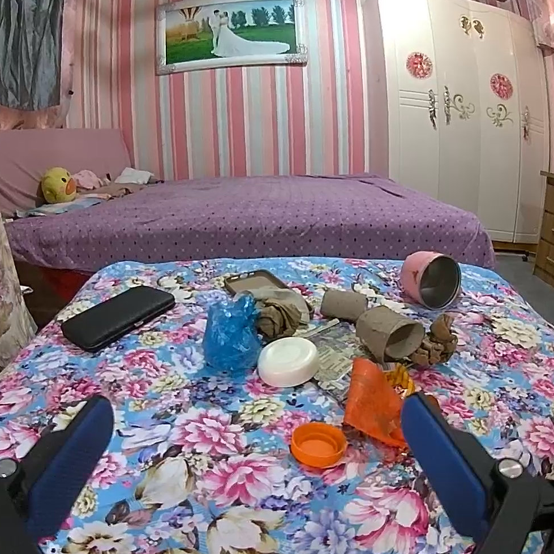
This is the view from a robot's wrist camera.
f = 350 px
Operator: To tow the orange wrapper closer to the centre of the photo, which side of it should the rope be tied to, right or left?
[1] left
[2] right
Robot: [1] left
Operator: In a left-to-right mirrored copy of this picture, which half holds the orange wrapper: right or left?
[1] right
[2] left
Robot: [2] left
